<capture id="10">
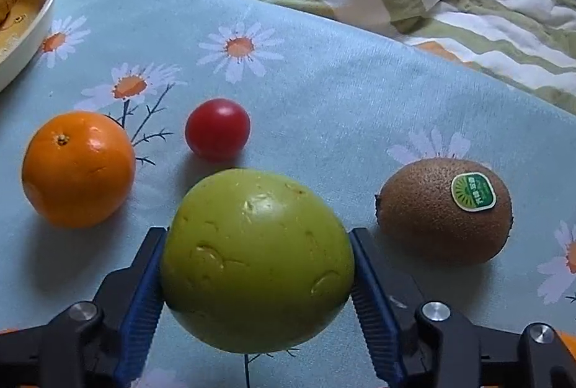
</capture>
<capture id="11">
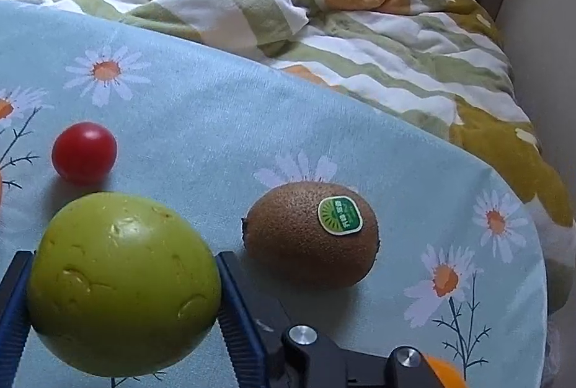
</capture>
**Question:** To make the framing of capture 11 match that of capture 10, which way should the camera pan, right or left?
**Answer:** left

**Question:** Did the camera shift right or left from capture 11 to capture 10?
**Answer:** left

